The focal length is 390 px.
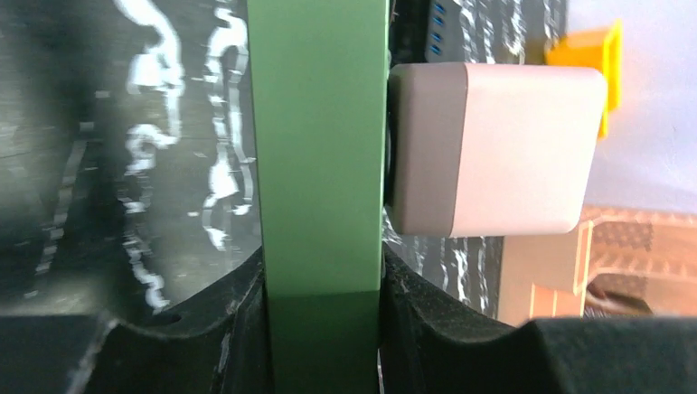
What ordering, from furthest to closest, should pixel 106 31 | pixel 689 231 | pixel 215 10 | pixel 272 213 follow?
pixel 689 231, pixel 215 10, pixel 106 31, pixel 272 213

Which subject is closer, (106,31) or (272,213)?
(272,213)

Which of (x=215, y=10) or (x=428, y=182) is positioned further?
(x=215, y=10)

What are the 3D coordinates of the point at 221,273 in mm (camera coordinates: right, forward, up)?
(-68, 206, -41)

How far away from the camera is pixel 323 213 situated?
0.088 m

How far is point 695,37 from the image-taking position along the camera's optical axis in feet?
2.033

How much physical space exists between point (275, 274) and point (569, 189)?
0.249ft

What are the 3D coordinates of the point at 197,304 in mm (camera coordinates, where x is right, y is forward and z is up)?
(-31, 80, -22)

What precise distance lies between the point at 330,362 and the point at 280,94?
6.5cm

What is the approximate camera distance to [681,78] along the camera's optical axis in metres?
0.638

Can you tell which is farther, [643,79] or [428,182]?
[643,79]

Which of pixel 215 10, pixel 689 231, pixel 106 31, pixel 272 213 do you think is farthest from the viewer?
pixel 689 231

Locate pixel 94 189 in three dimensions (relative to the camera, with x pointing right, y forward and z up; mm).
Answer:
(-105, 156, 3)

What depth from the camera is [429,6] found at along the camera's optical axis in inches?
11.27

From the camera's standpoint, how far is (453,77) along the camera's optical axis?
0.301ft

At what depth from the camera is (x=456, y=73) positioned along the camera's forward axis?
0.092 metres

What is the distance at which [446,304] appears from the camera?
0.083 m

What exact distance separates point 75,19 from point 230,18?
0.072 m

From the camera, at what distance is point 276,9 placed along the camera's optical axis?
0.245 ft

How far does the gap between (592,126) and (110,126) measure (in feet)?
0.563

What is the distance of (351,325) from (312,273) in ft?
0.054

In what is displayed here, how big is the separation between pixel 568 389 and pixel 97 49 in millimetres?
185

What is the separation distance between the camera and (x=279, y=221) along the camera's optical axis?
88 mm
